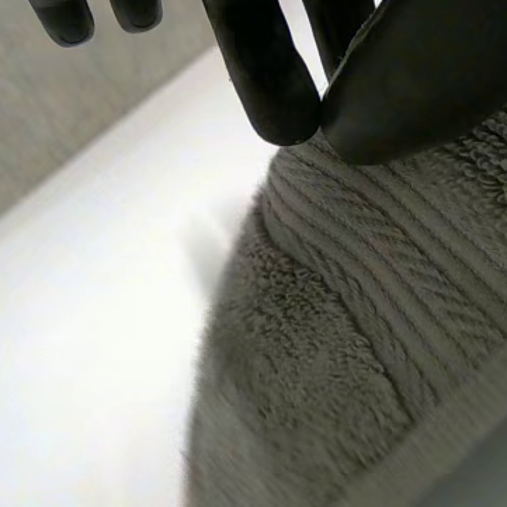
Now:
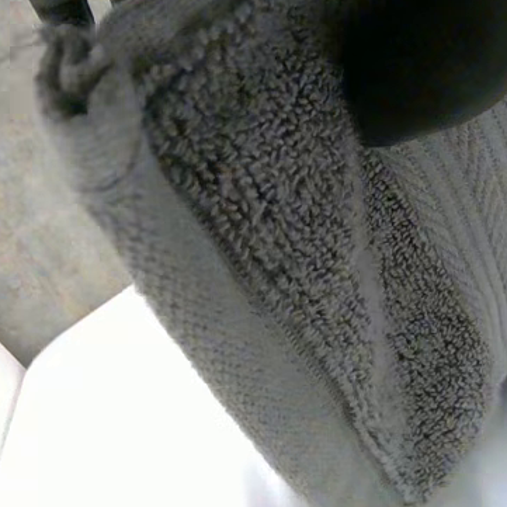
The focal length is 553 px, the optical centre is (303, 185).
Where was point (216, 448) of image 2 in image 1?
[32, 370]
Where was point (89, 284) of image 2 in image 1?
out of view
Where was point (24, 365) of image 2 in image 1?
out of view
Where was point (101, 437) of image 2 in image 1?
out of view
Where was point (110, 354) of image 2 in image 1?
out of view
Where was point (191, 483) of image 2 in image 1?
out of view
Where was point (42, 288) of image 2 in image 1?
out of view
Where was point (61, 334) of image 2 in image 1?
out of view
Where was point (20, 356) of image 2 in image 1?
out of view
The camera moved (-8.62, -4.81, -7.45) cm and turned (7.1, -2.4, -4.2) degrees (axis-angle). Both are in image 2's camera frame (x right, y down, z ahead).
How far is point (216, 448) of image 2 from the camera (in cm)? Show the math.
In image 1: (32, 370)
Lens distortion: small
Corrected for the turn = (32, 370) rotated by (-7.1, 2.4, 4.2) degrees = (32, 424)
Disparity in x = 32 − 216 = -184 px
Pixels from centre = 32 − 303 = -271 px
Depth = (focal length × move right − pixels from centre × move ahead) / disparity = (553 × (-8.62) − (-271) × (-7.45)) / (-184) = (-4766.86 − 2018.95) / (-184) = -6785.81 / (-184) = 36.9 cm
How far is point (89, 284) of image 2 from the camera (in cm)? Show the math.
In image 1: out of view, so can't triangulate
Estimated depth ≈ 69.3 cm
